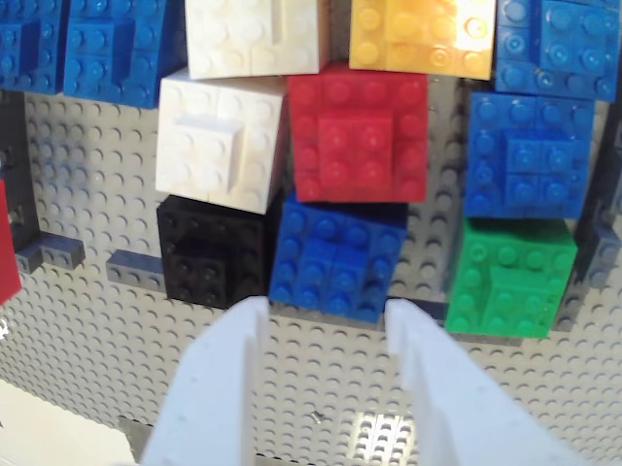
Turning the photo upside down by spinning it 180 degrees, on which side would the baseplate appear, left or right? Right
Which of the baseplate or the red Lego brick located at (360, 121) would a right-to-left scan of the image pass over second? The baseplate
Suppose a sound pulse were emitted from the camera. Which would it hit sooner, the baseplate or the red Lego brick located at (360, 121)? The red Lego brick
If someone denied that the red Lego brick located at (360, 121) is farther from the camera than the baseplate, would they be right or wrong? Right
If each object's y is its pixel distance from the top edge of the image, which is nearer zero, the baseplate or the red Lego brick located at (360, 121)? The red Lego brick
